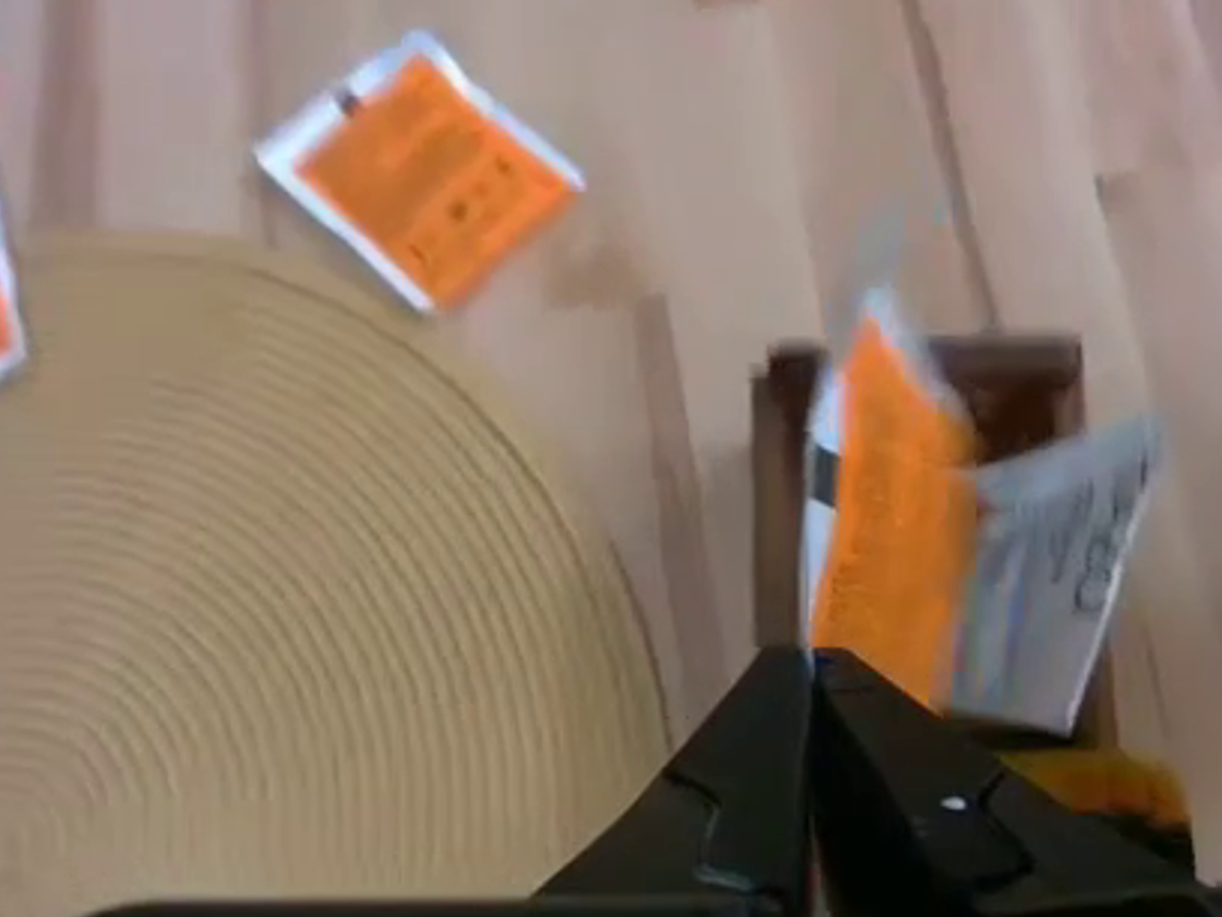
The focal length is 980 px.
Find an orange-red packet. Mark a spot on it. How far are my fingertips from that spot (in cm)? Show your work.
Where the fingertips would meet: at (824, 697), depth: about 10.9 cm
Orange-red packet: at (408, 160), depth: about 30.3 cm
Forward = object depth - fingertip depth = 30.3 - 10.9 = 19.4 cm
Right of the fingertips: about -11.1 cm
Down from the fingertips: about -13.5 cm
Straight-line distance = sqrt(forward^2 + right^2 + down^2) = sqrt(19.4^2 + (-11.1)^2 + (-13.5)^2) = 26.1 cm
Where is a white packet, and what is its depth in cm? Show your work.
Position in the image: (1067, 495)
Edges: (1007, 719), (1071, 438)
Apparent span = sqrt((1071 - 1007)^2 + (719 - 438)^2) = 288 px
Real span: about 5.9 cm
Depth = focal length * real span / apparent span = 980 * 5.9 / 288 = 20.1 cm
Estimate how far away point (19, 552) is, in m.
0.285
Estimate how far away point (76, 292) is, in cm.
30.2
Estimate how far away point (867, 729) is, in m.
0.083
